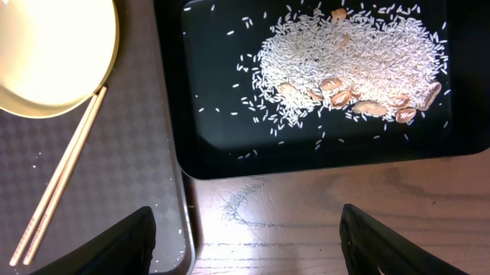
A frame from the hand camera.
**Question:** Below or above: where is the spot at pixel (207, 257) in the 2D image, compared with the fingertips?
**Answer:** In the 2D image, the spot at pixel (207, 257) is below the fingertips.

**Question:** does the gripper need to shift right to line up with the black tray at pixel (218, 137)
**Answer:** no

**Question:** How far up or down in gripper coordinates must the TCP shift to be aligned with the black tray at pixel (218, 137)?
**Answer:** The gripper should go 0.038 m down.

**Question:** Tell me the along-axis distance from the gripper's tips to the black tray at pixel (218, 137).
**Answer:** I'd say 0.165 m.

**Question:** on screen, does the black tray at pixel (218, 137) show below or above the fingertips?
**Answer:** In the photo, the black tray at pixel (218, 137) is above the fingertips.

